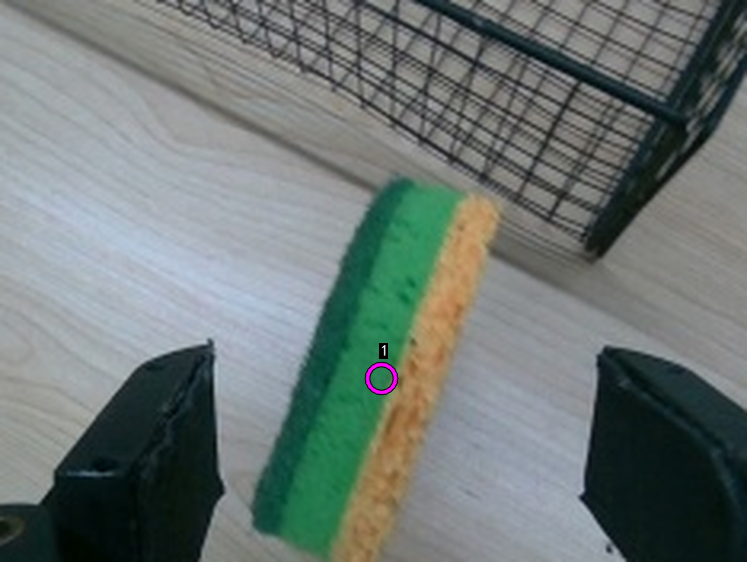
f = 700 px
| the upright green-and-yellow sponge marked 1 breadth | 2.5cm |
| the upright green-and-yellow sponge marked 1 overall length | 7.6cm |
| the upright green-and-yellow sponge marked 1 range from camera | 12.5cm |
